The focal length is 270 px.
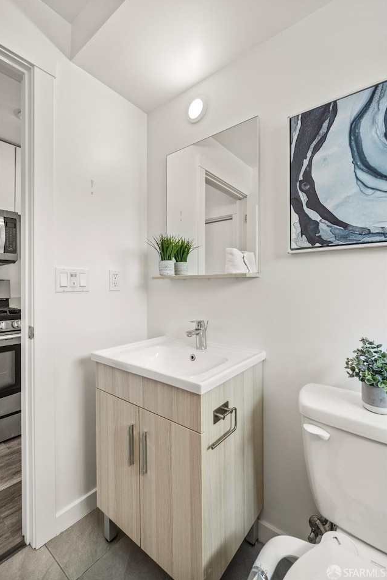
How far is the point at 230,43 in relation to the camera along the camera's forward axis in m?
1.25

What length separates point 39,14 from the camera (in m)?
1.21

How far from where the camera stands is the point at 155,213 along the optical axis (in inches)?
68.0

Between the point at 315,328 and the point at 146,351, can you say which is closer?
the point at 315,328

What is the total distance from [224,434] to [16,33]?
71.2 inches

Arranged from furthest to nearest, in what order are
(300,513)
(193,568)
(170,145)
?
(170,145)
(300,513)
(193,568)

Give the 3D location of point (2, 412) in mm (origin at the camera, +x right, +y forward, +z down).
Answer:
(-1439, 2052, 923)

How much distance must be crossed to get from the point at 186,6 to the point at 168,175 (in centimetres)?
71

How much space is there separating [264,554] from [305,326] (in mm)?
751

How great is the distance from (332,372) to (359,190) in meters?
0.69

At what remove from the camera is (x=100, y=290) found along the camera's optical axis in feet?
4.95

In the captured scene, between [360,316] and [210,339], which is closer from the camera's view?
[360,316]

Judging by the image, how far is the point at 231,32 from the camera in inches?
47.3

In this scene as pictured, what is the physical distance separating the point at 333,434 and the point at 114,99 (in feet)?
6.31

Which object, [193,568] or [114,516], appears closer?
[193,568]

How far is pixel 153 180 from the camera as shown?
174cm

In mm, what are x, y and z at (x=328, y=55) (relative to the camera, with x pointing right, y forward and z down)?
(535, 1074, -928)

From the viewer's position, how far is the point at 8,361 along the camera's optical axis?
82.0 inches

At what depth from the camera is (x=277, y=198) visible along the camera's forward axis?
3.98ft

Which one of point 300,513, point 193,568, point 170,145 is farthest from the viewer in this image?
point 170,145

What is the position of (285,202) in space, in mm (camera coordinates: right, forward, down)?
(401, 1189, -382)

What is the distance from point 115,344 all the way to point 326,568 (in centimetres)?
126

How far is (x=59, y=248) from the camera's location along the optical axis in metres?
1.32
